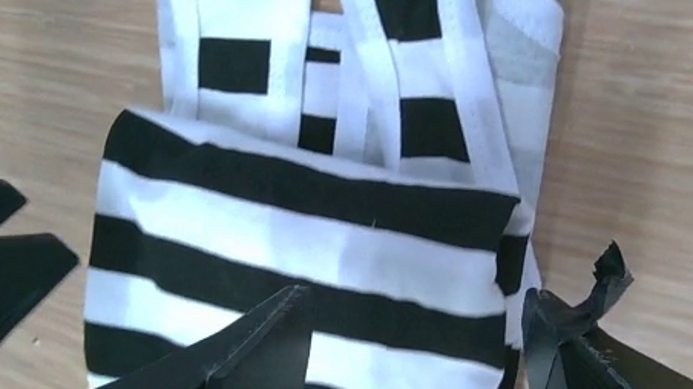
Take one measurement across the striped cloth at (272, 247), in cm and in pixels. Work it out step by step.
Actual size ≈ 15.4 cm
Endpoints: (95, 227), (537, 279)
Apparent size = √((537 − 95)² + (279 − 227)²) = 445 px
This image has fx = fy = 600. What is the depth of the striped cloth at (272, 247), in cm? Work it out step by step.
Distance = focal length × actual size / apparent size = 600 × 15.4 / 445 = 20.8 cm
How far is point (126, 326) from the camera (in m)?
0.211
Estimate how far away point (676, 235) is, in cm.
18.0
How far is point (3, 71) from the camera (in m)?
0.279
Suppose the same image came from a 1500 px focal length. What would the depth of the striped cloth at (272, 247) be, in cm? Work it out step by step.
Distance = focal length × actual size / apparent size = 1500 × 15.4 / 445 = 51.9 cm
